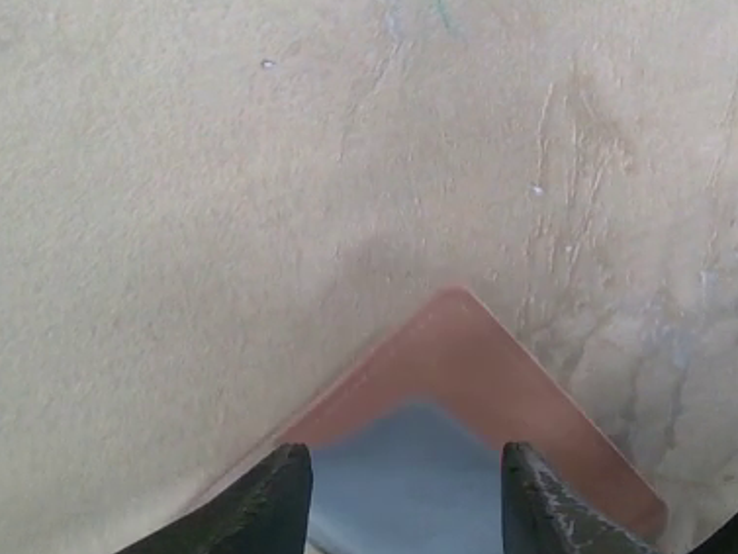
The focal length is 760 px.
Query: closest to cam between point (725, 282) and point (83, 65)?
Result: point (83, 65)
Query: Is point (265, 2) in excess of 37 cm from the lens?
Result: no
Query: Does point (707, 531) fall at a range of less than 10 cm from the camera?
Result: no
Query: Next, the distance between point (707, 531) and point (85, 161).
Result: 22.3 cm
